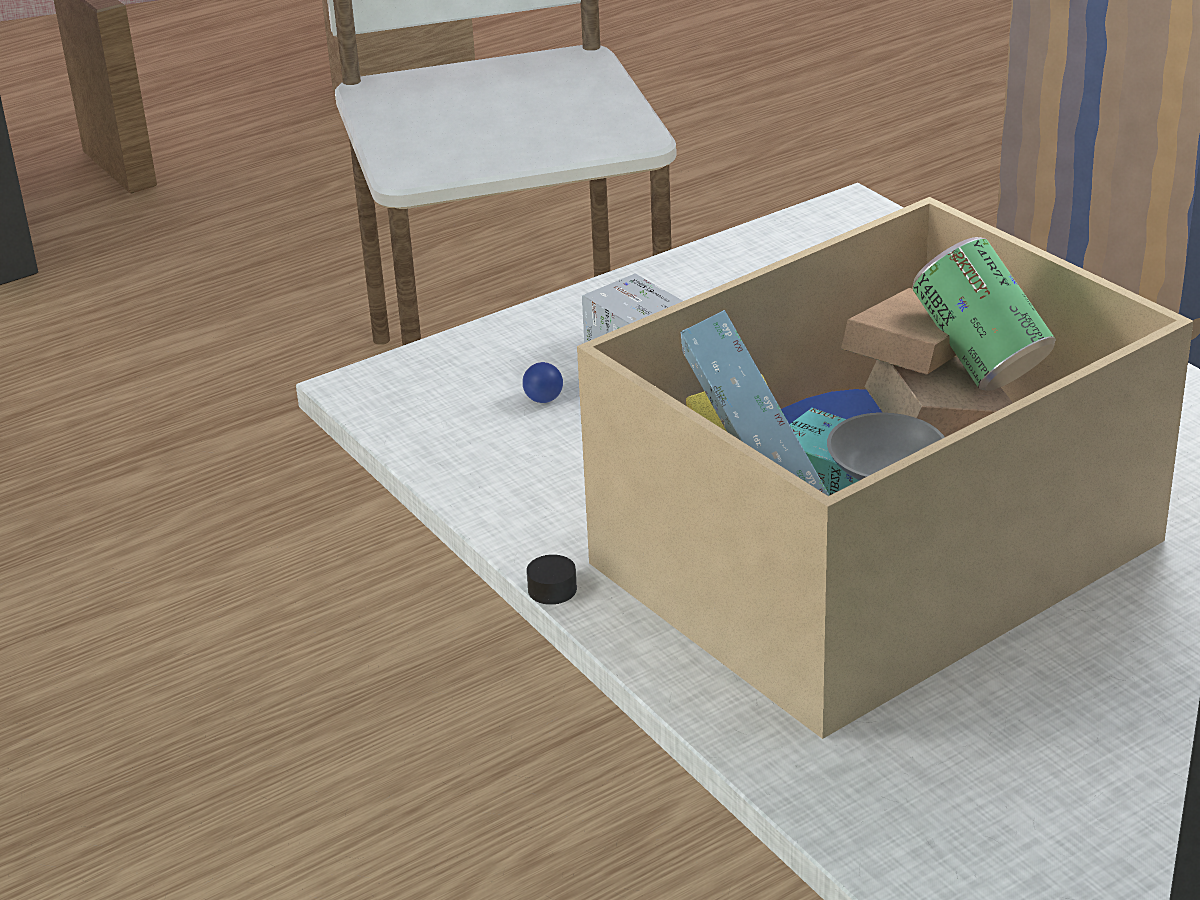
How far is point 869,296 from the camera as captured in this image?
1894 millimetres

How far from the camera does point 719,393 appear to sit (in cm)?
164.8

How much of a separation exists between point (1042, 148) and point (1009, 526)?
1485 millimetres

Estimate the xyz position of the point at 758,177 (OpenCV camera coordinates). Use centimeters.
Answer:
(29.6, -50.8, 390.9)

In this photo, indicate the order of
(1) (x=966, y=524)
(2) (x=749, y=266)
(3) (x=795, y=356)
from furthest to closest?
(2) (x=749, y=266) > (3) (x=795, y=356) > (1) (x=966, y=524)

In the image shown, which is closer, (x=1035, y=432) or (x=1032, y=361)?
(x=1035, y=432)

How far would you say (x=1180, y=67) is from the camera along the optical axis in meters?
2.75

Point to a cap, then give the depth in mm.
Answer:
(551, 579), 1774 mm

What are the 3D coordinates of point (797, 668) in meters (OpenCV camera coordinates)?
(0.152, 0.168, 1.616)

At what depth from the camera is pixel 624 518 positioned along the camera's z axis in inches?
68.81

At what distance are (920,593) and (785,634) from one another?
4.34 inches

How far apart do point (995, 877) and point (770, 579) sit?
277 millimetres

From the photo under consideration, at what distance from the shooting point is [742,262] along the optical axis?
2272mm

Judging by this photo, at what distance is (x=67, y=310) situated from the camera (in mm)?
3595

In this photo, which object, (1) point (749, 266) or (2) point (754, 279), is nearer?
(2) point (754, 279)

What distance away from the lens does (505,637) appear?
2795mm

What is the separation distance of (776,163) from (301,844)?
1911mm

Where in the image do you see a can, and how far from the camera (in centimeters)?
[983, 313], 170.9 centimeters

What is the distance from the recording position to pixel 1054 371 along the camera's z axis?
6.035 feet
